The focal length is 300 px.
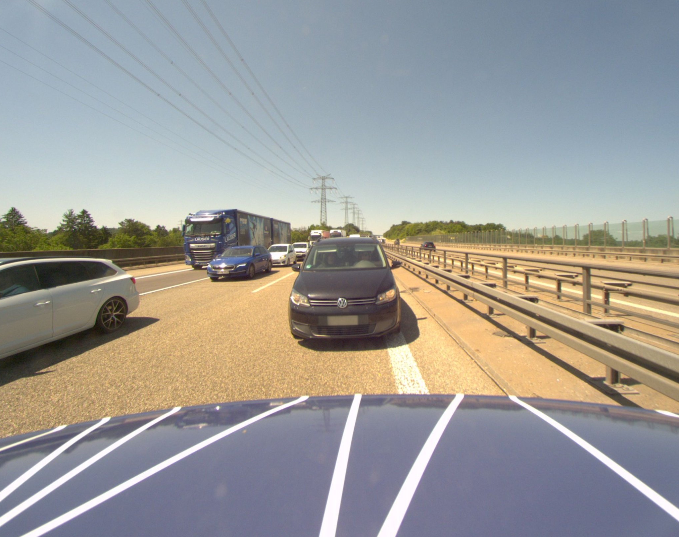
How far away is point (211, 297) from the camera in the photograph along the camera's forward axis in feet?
32.6

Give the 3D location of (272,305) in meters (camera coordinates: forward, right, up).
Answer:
(8.36, -1.77, -0.96)

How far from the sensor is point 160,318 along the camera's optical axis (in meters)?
7.49

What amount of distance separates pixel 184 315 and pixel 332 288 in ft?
15.5

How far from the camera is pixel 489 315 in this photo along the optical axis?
447 centimetres

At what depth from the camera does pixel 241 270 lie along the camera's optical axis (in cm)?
1277

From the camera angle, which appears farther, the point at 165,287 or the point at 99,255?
the point at 99,255

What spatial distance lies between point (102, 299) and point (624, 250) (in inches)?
1413

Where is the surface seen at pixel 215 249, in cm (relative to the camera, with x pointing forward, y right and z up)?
(1890, -754, 123)

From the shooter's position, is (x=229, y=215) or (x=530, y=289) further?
(x=229, y=215)

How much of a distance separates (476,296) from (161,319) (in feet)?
22.3

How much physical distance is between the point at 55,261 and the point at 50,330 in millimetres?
17348

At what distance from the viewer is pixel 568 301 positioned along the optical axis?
7.50 metres

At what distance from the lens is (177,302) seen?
9.29 m

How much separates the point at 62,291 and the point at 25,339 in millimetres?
897

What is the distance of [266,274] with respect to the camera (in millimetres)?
15971

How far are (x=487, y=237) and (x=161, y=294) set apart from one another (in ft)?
185

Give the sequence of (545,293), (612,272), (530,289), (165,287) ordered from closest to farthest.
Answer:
(545,293) < (530,289) < (165,287) < (612,272)

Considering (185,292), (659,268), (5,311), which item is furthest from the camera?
(659,268)

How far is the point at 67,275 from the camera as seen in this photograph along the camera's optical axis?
518 centimetres

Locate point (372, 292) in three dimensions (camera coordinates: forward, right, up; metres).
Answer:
(4.41, 0.50, -0.34)

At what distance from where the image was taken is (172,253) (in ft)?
91.1
